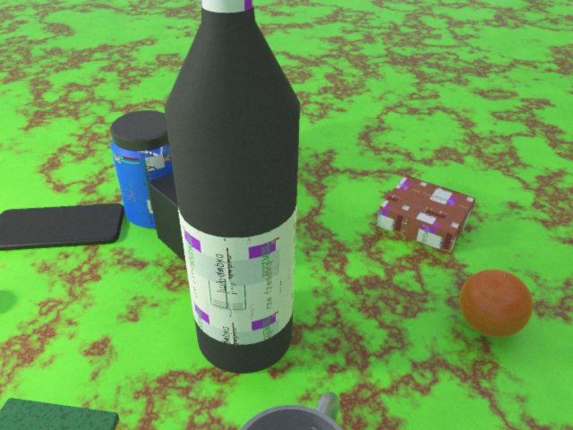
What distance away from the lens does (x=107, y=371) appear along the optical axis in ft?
1.464

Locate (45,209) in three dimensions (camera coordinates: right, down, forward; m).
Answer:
(-0.285, -0.007, 0.609)

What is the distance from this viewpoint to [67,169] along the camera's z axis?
690 millimetres

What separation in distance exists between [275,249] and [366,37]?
2.828ft

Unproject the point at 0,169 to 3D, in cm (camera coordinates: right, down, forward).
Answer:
(-38.2, -6.0, 68.8)

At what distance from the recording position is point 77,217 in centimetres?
59.9

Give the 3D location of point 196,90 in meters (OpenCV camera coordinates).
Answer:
(-0.053, -0.073, 0.302)

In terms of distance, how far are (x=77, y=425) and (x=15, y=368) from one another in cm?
12.1

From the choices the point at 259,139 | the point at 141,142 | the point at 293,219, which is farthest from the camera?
the point at 141,142

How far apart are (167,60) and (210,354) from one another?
70.6 cm

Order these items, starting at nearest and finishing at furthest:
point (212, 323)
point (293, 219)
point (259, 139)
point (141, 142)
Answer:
point (259, 139)
point (293, 219)
point (212, 323)
point (141, 142)

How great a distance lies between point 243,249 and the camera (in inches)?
14.07

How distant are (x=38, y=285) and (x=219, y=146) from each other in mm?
324

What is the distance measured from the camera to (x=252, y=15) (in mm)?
297

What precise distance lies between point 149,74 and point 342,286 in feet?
1.989

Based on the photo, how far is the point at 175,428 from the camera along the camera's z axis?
1.333 feet

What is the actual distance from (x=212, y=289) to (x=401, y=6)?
1.118 meters

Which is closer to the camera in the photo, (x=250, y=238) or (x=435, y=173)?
(x=250, y=238)

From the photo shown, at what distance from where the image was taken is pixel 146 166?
1.764ft

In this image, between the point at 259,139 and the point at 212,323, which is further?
the point at 212,323

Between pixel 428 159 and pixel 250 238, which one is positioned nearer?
pixel 250 238

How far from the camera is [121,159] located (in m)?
0.537

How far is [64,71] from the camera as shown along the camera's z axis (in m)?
0.944
